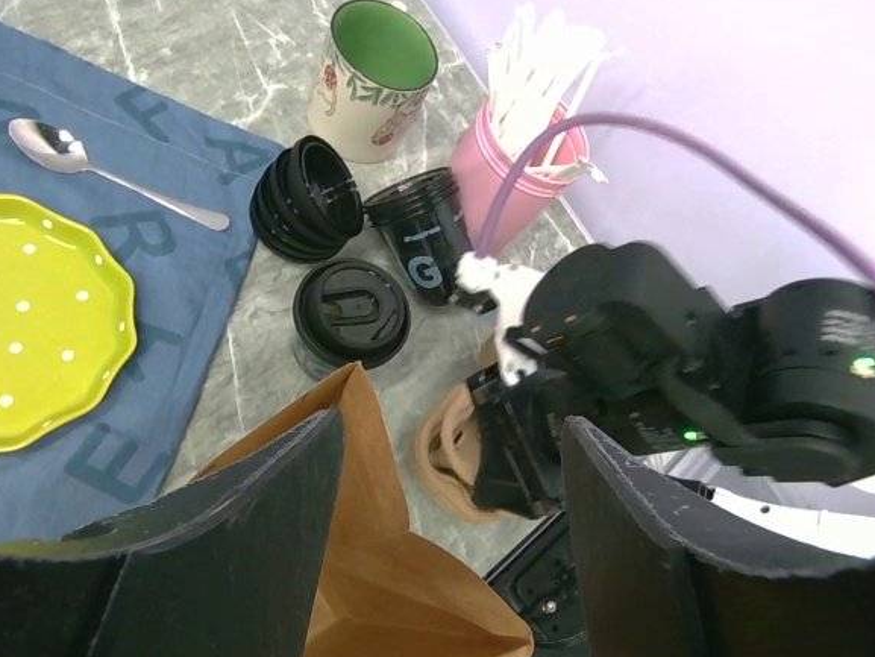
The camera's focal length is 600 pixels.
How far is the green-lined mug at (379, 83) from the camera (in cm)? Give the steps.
Actual size ≈ 9.6 cm
Edges: (320, 69), (424, 95)
Apparent size = √((424 - 320)² + (95 - 69)²) = 107 px
Distance from the camera = focal length × actual size / apparent size = 600 × 9.6 / 107 = 53.8 cm
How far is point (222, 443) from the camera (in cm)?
46.8
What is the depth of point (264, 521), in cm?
9.7
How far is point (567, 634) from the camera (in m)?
0.530
